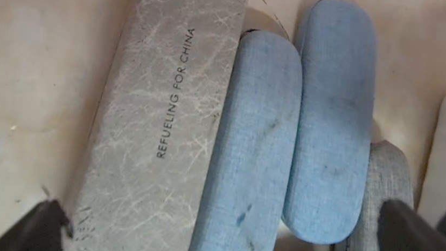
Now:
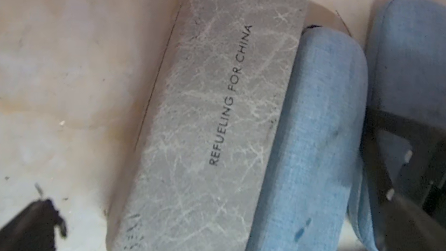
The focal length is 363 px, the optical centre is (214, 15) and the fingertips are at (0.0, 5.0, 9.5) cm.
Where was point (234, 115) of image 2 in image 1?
[179, 111]
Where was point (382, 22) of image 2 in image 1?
[307, 22]
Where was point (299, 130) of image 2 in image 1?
[239, 123]
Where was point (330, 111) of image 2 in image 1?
[267, 106]
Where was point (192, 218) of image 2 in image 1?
[141, 208]
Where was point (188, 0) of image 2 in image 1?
[134, 7]
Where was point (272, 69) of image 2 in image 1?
[214, 68]
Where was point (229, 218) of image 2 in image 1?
[176, 206]
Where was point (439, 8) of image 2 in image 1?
[356, 8]
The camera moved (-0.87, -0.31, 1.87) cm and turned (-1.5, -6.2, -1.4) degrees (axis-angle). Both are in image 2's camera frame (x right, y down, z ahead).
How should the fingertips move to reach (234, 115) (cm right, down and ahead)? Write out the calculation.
Same point in image 1: (179, 111)
Lens distortion: small
Corrected for the turn = (179, 111) rotated by (1.5, 6.2, 1.4) degrees = (216, 100)
Shift in x = 216 - 234 = -18 px
Pixels from centre = 216 - 214 = 2 px
Depth = (focal length * move right - pixels from centre * move ahead) / shift = (363 * (-0.87) - 2 * 1.87) / (-18) = (-315.81 - 3.74) / (-18) = -319.55 / (-18) = 17.8 cm
Right of the camera ≈ 1.0 cm
Down from the camera ≈ 4.6 cm
From the fingertips = (right, down, depth) - fingertips = (1.0, 4.6, 17.8) - (0.0, 5.0, 9.5) = (1.0, -0.4, 8.3) cm
Is that point where the fingertips would close? no
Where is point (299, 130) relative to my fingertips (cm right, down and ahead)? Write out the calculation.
Same point in image 1: (239, 123)
Lens distortion: small
Corrected for the turn = (239, 123) rotated by (1.5, 6.2, 1.4) degrees = (276, 115)
Shift in x = 276 - 299 = -23 px
Pixels from centre = 276 - 214 = 62 px
Depth = (focal length * move right - pixels from centre * move ahead) / shift = (363 * (-0.87) - 62 * 1.87) / (-23) = (-315.81 - 115.94) / (-23) = -431.75 / (-23) = 18.8 cm
Right of the camera ≈ 4.4 cm
Down from the camera ≈ 5.5 cm
From the fingertips = (right, down, depth) - fingertips = (4.4, 5.5, 18.8) - (0.0, 5.0, 9.5) = (4.4, 0.5, 9.3) cm
Is that point where the fingertips would close? no
